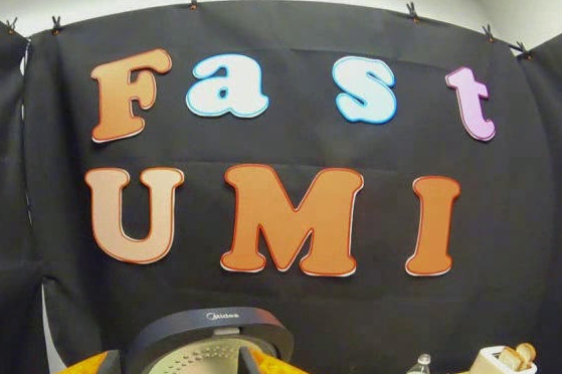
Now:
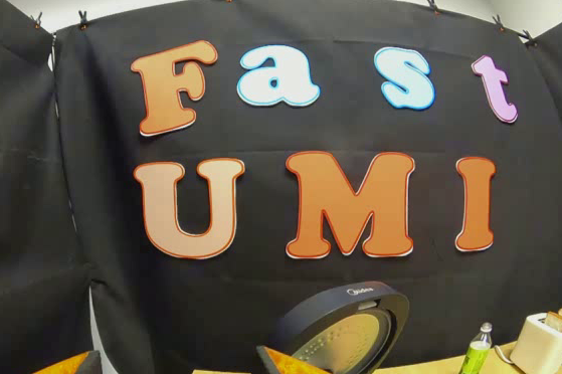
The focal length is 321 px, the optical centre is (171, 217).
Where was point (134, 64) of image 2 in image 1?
[94, 72]
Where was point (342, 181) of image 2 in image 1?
[281, 196]
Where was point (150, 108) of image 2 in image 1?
[103, 115]
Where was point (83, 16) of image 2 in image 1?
[57, 21]
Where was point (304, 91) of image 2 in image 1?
[252, 102]
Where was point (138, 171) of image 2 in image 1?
[88, 175]
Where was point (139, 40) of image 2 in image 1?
[103, 47]
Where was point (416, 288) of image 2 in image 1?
[355, 309]
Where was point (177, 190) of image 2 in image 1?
[122, 196]
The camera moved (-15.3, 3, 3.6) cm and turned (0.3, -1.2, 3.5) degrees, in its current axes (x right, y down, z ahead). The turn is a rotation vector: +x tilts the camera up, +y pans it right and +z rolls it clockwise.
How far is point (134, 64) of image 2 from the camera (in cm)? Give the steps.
Same point in image 1: (94, 72)
Lens distortion: too large to triangulate
Estimated depth: about 97.5 cm
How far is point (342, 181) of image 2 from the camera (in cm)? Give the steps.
Same point in image 1: (281, 196)
Lens distortion: too large to triangulate
Estimated depth: about 78.4 cm
